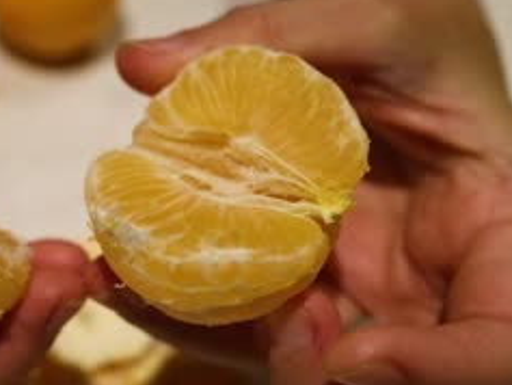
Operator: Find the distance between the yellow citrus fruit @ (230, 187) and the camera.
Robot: 0.349 m
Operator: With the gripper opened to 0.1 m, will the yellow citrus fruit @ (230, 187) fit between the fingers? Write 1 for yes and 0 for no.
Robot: 1
